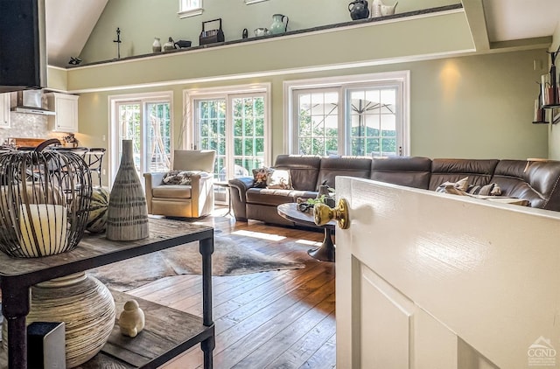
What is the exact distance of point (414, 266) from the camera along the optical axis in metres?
0.52

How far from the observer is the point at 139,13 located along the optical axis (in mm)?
7832

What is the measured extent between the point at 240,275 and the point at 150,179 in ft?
10.2

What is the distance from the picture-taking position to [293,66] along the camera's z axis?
5.52 meters

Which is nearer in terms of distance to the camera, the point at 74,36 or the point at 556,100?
the point at 556,100

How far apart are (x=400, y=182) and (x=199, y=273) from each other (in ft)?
9.13

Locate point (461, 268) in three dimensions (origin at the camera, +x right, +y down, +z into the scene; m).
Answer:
(0.19, 0.09, 0.41)

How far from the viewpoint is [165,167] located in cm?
775

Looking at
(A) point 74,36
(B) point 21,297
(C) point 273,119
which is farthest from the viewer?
(A) point 74,36

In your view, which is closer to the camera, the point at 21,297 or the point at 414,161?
the point at 21,297

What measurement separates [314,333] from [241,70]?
4.61 meters

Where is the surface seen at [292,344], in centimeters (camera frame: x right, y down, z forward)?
(7, 87, 211)

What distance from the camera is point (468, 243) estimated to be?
0.40m

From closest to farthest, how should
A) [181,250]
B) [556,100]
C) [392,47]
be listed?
1. [556,100]
2. [181,250]
3. [392,47]

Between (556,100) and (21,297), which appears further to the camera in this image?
(556,100)

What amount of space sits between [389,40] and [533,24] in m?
1.53

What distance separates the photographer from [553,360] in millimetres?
300

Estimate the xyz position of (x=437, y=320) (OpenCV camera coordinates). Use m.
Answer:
(0.19, 0.17, 0.47)

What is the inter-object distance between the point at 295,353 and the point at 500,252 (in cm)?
185

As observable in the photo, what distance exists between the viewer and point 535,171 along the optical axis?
2.98m

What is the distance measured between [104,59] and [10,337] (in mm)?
8680

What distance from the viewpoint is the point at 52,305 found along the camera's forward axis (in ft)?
3.39

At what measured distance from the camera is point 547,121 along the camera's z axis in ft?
13.8
